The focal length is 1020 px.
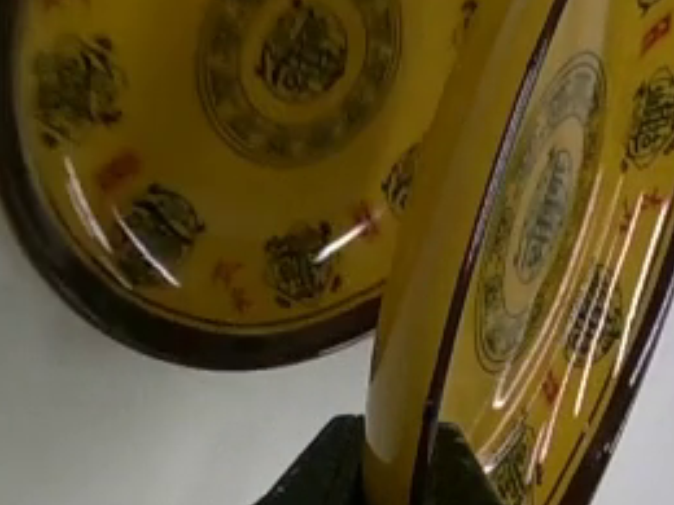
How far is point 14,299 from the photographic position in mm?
231

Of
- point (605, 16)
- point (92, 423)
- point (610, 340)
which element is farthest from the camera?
point (92, 423)

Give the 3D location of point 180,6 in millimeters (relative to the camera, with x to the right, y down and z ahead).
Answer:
(-32, -50, 216)

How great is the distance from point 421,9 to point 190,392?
0.11 metres

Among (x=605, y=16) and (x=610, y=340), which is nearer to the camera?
(x=605, y=16)

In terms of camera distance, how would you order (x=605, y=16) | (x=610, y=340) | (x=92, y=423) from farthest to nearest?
1. (x=92, y=423)
2. (x=610, y=340)
3. (x=605, y=16)

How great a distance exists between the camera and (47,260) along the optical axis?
0.21 m

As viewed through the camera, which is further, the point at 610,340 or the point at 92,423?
the point at 92,423

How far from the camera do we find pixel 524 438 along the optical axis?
7.85 inches

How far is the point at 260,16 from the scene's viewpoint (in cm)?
22.6

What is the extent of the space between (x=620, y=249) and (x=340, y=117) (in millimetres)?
78

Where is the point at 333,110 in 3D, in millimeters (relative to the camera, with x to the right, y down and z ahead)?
(0, -34, 248)

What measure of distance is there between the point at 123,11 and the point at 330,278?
0.290 feet

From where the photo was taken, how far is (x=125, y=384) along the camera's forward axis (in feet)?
0.85

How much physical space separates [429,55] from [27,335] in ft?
0.38

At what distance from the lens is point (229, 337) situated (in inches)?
9.79

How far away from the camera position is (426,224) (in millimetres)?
111

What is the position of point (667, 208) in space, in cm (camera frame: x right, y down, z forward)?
(6.9, -0.9, 20.8)

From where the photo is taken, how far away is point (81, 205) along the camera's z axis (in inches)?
8.66

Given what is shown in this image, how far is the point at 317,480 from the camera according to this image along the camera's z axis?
0.11m

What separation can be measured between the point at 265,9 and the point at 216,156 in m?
0.03

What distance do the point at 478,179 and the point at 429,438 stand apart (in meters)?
0.03
